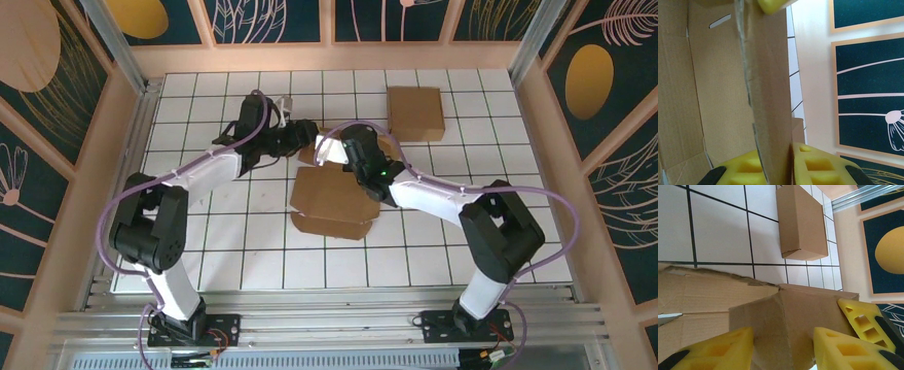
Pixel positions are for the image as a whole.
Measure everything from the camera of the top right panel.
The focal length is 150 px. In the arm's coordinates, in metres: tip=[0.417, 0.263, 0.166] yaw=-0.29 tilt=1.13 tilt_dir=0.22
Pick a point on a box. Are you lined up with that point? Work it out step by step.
Box: at (769, 96)
Where the gripper would land, going straight down: (667, 127)
Gap right in the image ≈ -0.033 m (measured in the arm's xy plane; from this camera angle, the point appears right of the landing spot)
Gap up in the image ≈ 0.034 m
Image right, in the arm's axes = (cos(yaw), sin(yaw)) = (cos(-0.29), sin(-0.29)) = (0.958, -0.286)
Image up, in the arm's axes = (-sin(yaw), cos(yaw)) = (0.286, 0.958)
Move = gap right · image right + gap up · image up = -0.033 · (0.958, -0.286) + 0.034 · (0.286, 0.958) = (-0.022, 0.042) m
Target = tip + move = (0.417, 0.263) + (-0.022, 0.042) = (0.395, 0.305) m
Distance to move = √((-0.022)² + 0.042²) = 0.047 m
Lined up (within 0.02 m)? 0.047 ≥ 0.02, so no
